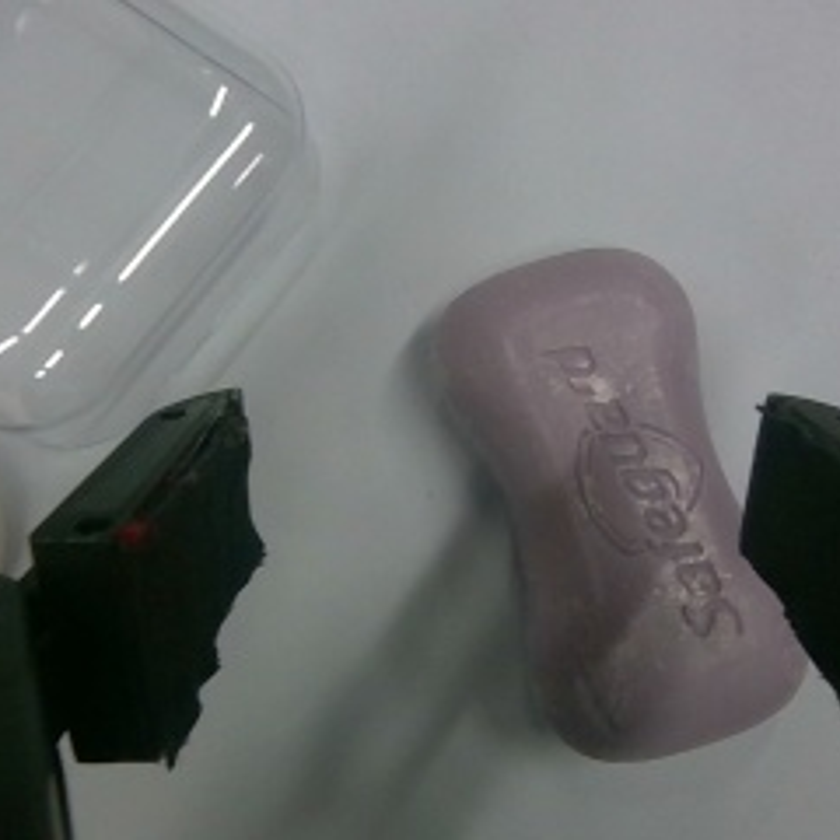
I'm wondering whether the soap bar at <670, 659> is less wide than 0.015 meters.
No
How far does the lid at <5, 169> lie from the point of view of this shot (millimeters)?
The lid at <5, 169> sits about 173 millimeters away.
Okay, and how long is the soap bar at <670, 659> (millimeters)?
Roughly 89 millimeters at its longest.
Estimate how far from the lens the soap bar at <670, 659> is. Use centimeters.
Depth: 12.5 centimeters.
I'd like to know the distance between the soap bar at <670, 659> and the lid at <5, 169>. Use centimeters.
It comes to 17.5 centimeters.
